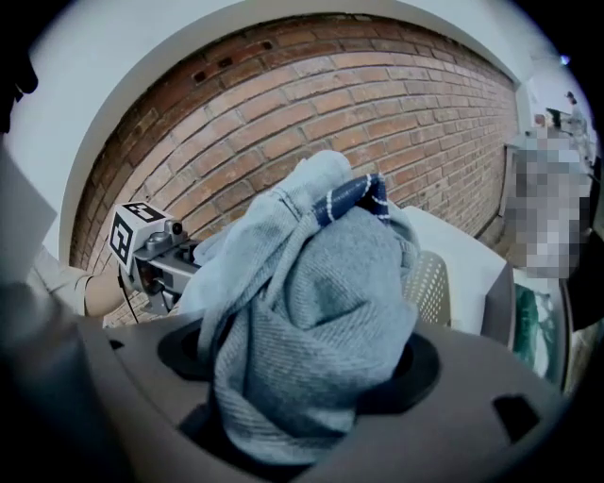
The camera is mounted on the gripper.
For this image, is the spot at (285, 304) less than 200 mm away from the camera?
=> Yes
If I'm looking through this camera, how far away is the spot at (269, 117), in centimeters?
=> About 29 cm
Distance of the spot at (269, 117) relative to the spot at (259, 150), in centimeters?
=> About 9 cm
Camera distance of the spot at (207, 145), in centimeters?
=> About 29 cm
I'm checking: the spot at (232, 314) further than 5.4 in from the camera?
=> No
